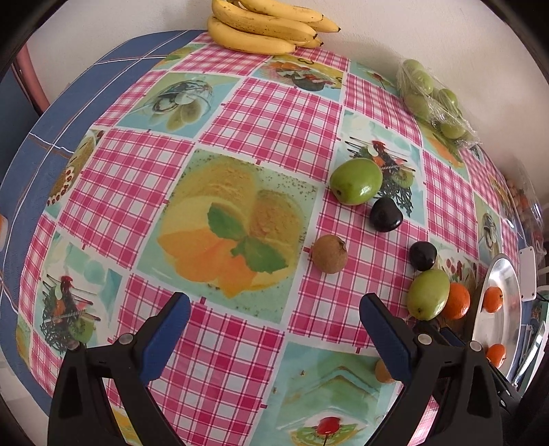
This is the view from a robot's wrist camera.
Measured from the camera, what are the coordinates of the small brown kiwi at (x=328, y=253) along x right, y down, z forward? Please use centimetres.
(3.7, 1.1, 13.6)

